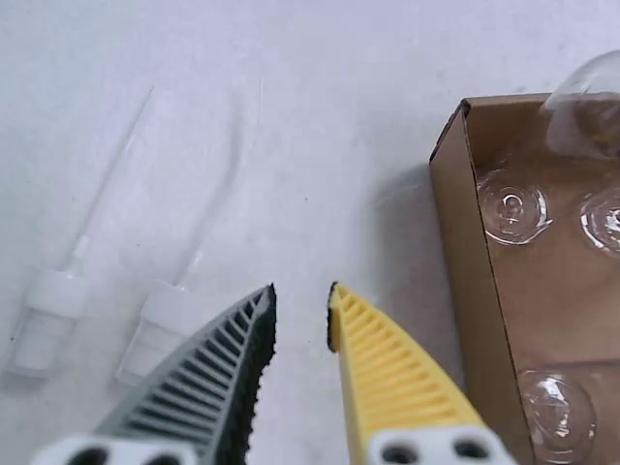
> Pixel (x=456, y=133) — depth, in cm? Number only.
19
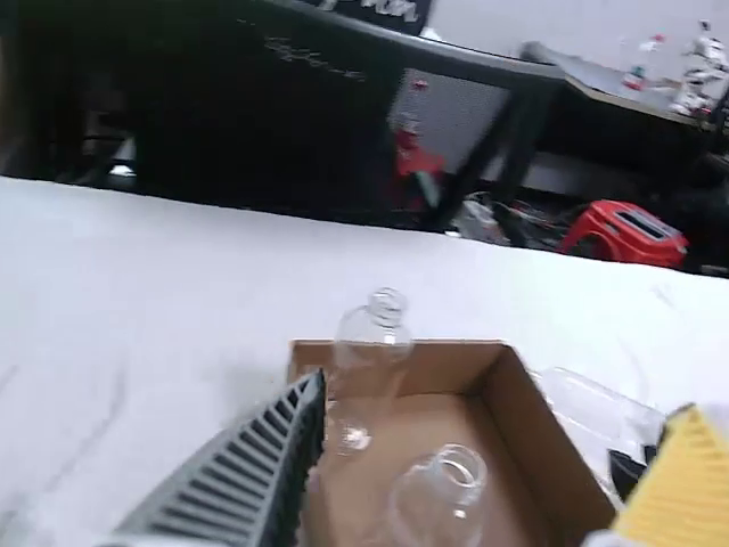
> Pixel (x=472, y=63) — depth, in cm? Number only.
49
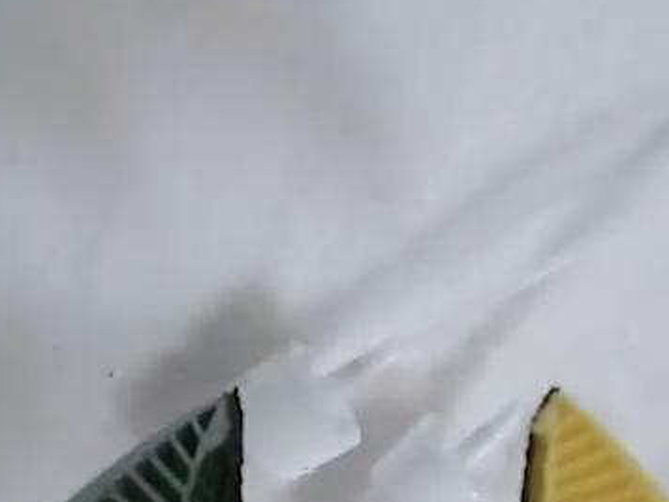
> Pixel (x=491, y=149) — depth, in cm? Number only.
16
